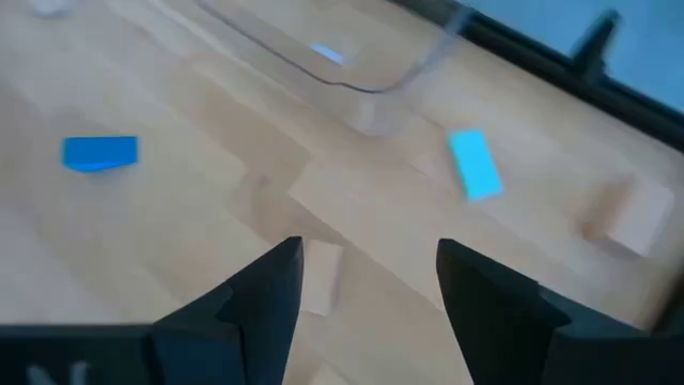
Keeping the bright blue block seen at (483,186) visible while masking the tan block seen at (322,252), from which side of the image should a card slide in: left or right?
left
Sweeping your gaze from the left side of the picture, which of the bright blue block seen at (483,186) or the tan block seen at (322,252) would you notice earlier?
the tan block
